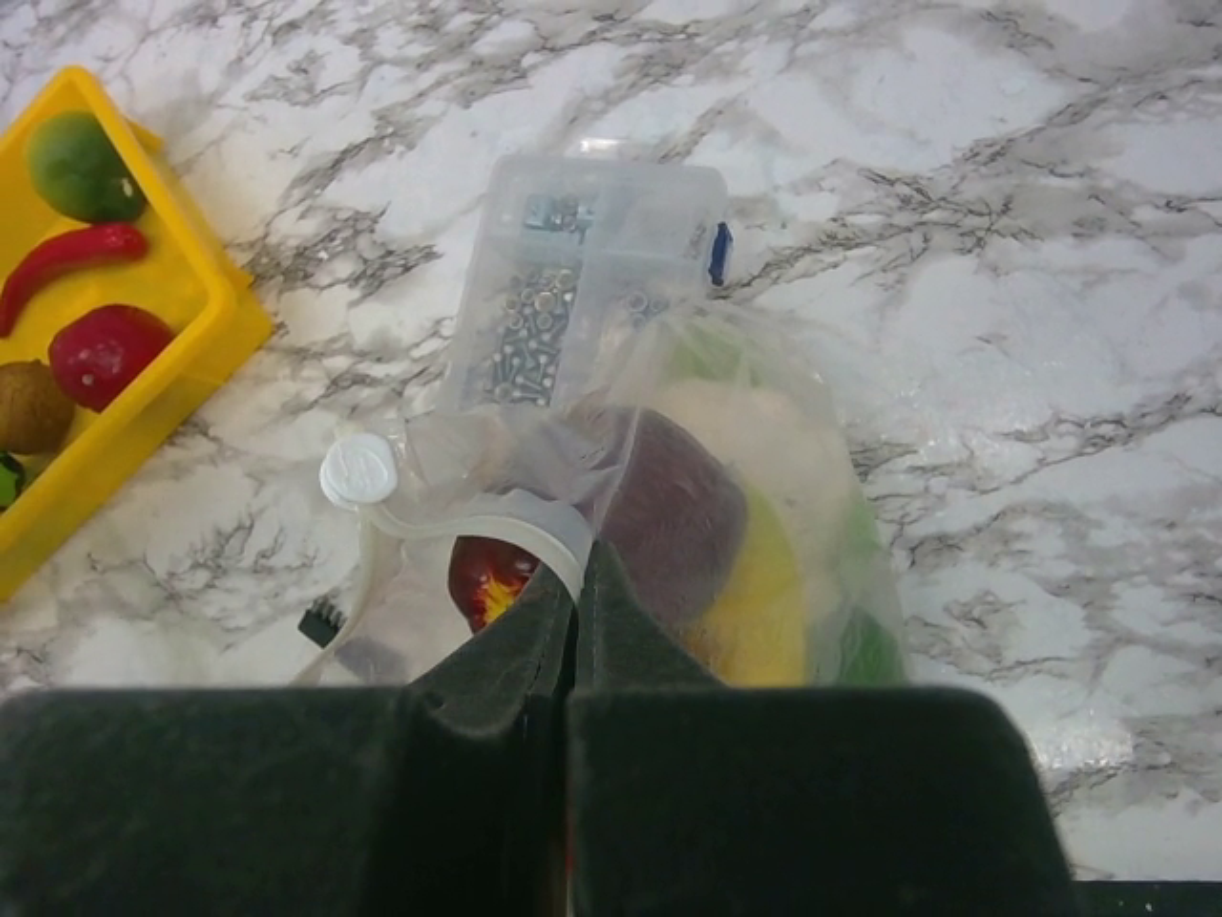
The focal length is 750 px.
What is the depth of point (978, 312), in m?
0.38
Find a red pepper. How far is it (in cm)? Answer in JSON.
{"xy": [90, 247], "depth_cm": 53.3}
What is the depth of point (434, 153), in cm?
48.8
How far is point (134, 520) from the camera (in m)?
0.53
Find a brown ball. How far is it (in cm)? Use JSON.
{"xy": [35, 411], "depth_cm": 51.7}
